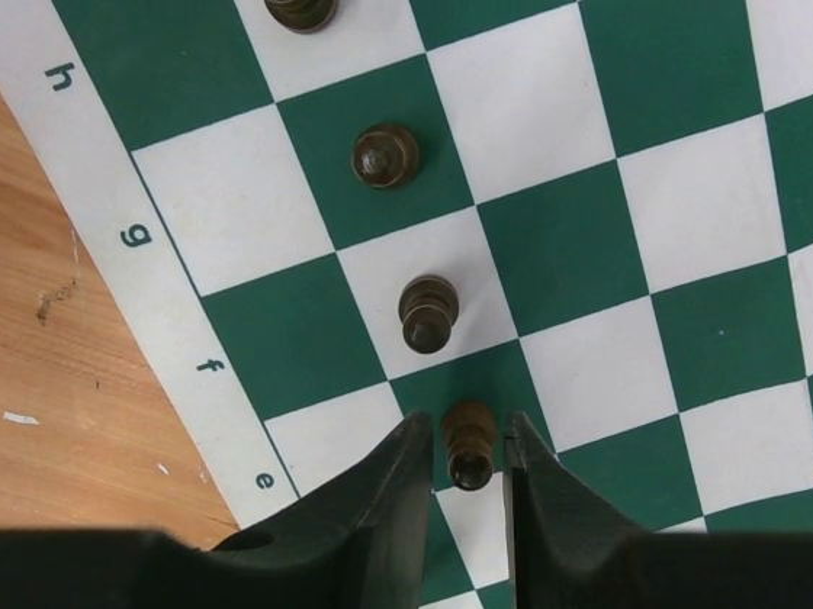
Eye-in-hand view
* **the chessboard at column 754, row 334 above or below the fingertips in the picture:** above
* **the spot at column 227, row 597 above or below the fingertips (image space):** below
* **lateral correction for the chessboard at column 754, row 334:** right
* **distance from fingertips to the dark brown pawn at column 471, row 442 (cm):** 1.2
